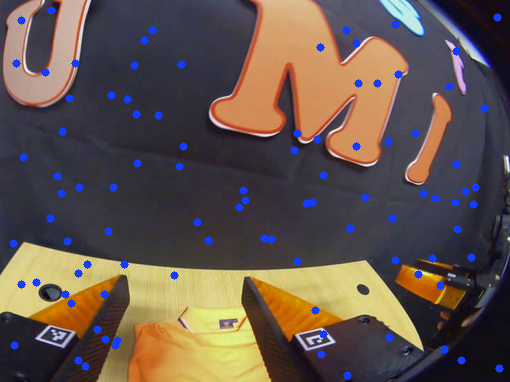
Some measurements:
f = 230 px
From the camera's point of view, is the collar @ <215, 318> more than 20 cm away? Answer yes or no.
yes

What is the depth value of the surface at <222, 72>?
28.5 cm

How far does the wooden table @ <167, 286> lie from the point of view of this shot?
43.9 cm

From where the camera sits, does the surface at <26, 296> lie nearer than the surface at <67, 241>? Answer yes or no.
yes

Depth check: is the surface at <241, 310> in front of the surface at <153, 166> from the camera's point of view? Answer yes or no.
no

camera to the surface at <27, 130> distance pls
21.7 cm

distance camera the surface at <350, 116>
37.3 cm

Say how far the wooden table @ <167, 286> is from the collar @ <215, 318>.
13.9 cm

